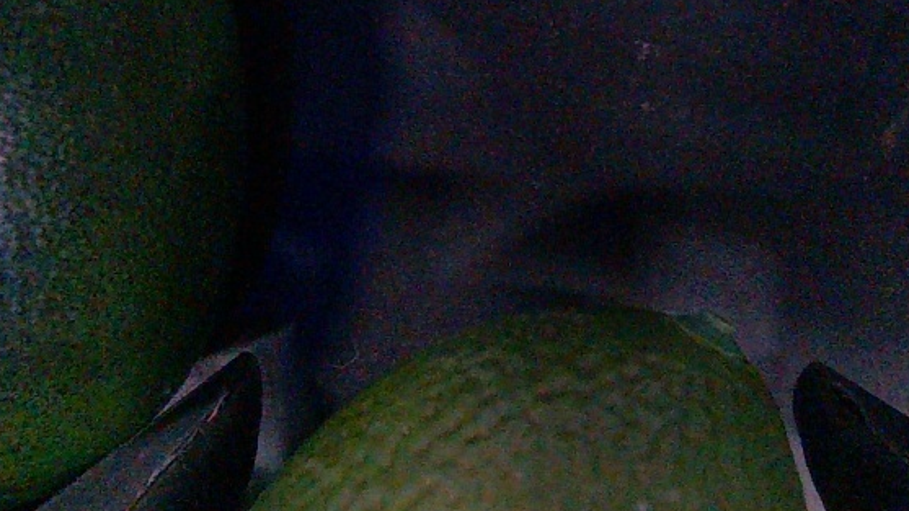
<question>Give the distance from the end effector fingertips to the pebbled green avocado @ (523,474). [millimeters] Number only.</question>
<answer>41</answer>
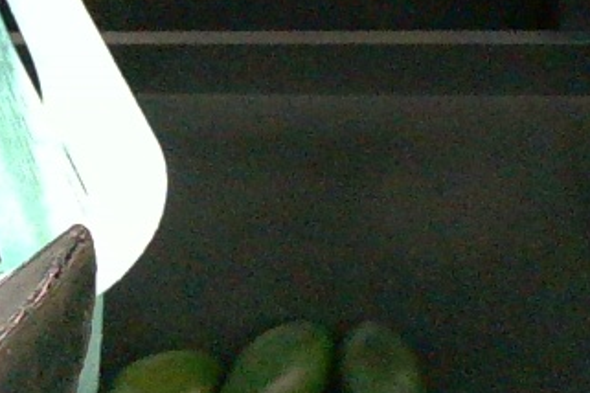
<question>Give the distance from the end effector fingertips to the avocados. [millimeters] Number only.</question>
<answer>411</answer>
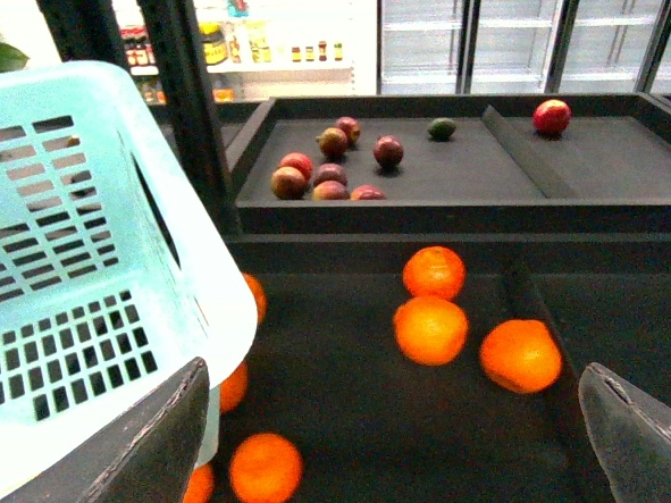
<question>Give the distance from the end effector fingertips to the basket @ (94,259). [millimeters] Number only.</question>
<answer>404</answer>
